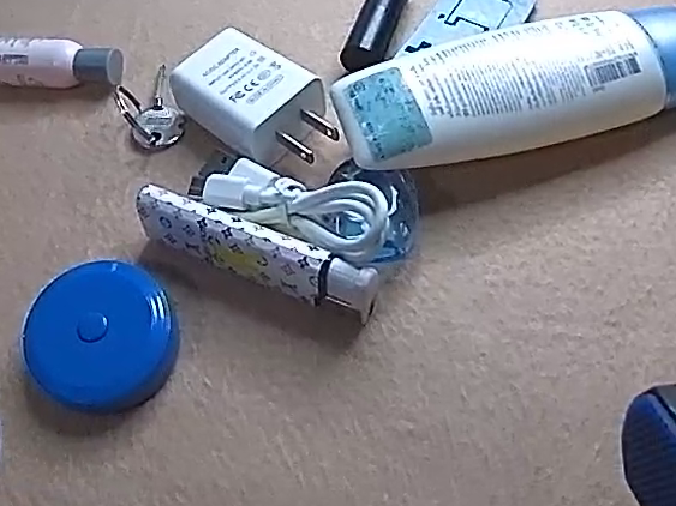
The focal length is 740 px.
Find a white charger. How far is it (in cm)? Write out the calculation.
Pixel: (234, 85)
Opposite edges: (227, 148), (286, 57)
Span in pixels = sqrt((286 - 227)^2 + (148 - 57)^2) = 108 px
True span ≈ 3.9 cm
Depth = focal length * true span / span in pixels = 740 * 3.9 / 108 = 26.7 cm
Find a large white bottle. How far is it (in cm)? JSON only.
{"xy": [528, 85], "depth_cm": 23.8}
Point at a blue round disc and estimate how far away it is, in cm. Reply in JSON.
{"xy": [101, 329], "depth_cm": 21.9}
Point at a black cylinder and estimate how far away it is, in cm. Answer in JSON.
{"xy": [368, 42], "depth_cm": 27.9}
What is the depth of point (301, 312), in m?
0.232
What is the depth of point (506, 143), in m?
0.238
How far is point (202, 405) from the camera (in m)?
0.215
